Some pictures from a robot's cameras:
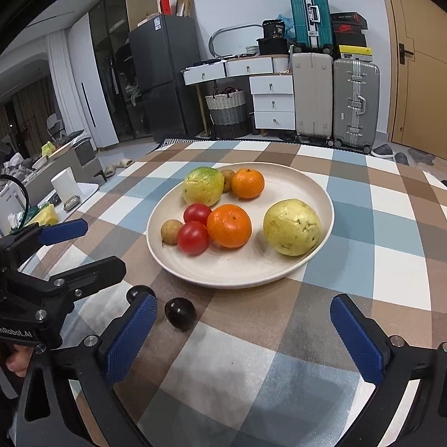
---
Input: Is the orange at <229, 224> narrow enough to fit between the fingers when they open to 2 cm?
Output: nope
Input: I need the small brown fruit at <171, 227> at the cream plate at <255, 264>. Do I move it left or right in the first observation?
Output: right
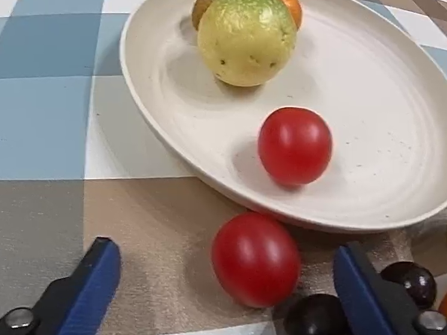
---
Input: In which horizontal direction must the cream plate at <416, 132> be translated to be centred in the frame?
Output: left
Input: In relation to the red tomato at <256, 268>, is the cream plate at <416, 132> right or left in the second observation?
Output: right
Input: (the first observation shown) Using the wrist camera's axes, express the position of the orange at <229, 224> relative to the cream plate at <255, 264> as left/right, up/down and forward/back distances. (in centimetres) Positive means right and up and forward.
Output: [-2.2, +3.4, -0.2]
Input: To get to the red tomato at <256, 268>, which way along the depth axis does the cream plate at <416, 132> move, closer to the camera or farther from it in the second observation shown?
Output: closer
